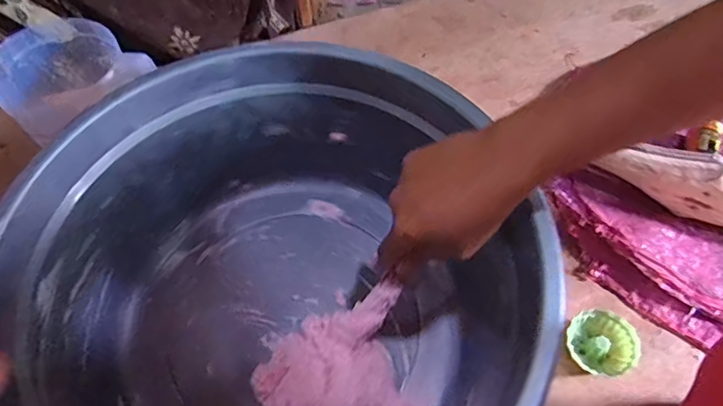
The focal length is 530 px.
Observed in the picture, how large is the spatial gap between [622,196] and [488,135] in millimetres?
308

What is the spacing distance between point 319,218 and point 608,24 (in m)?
0.480

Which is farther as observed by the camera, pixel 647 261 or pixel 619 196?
pixel 619 196

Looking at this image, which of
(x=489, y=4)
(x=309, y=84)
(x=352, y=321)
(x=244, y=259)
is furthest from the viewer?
(x=489, y=4)

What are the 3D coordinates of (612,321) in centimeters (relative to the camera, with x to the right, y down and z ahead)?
(23.7, 11.2, 49.9)

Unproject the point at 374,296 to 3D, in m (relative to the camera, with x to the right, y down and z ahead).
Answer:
(0.011, 0.078, 0.439)

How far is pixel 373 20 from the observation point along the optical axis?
2.487 feet

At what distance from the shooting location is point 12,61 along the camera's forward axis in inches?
21.43

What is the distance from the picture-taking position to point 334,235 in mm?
582

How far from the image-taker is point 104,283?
1.644ft

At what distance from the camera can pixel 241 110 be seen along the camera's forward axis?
0.519 metres

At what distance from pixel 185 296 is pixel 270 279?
0.086 m

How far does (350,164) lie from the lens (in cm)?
57.4

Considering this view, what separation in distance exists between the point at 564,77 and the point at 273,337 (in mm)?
474

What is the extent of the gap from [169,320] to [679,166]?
20.80 inches

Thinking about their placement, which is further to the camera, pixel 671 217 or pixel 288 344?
pixel 671 217

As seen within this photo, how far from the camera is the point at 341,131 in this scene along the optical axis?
1.773 ft

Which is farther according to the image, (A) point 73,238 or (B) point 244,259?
(B) point 244,259

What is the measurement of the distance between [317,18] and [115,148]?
493 millimetres

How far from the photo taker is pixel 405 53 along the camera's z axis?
72.1cm

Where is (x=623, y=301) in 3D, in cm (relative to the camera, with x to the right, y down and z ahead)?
(26.2, 9.8, 52.8)

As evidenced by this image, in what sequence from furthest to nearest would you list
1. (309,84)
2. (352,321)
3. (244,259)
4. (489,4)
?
(489,4), (244,259), (309,84), (352,321)

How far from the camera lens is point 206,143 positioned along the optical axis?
0.537 m
